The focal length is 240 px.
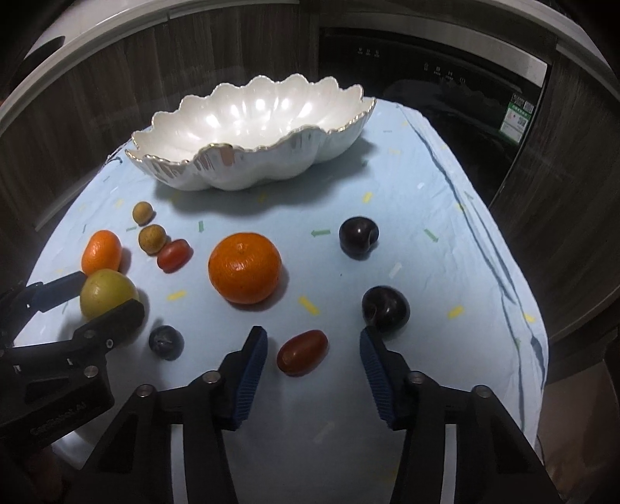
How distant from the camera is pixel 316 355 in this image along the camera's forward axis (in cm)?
11.8

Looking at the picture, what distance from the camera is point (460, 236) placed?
0.578ft

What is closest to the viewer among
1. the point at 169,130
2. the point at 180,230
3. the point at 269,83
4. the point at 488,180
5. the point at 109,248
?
the point at 109,248

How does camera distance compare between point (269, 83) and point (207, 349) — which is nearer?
point (207, 349)

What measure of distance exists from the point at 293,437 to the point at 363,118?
0.751 feet

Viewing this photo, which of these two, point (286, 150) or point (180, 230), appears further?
point (180, 230)

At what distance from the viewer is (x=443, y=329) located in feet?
0.43

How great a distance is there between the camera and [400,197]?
8.07 inches

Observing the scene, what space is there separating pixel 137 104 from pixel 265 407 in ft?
2.24

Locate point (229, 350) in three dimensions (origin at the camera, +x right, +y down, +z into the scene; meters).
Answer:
(-0.048, 0.049, 0.129)

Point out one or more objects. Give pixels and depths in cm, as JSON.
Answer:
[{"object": "red cherry tomato", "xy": [302, 352], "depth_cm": 11.6}, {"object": "small dark fruit", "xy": [165, 342], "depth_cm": 11.9}]

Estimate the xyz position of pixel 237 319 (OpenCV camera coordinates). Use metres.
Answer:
(-0.046, 0.032, 0.141)

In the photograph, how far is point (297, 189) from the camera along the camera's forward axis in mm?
215

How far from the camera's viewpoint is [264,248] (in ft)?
0.44

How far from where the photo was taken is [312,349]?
118 mm

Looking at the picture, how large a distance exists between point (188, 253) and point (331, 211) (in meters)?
0.12

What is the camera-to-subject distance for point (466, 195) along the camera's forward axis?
0.21 m

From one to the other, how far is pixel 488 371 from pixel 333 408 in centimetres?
10.0
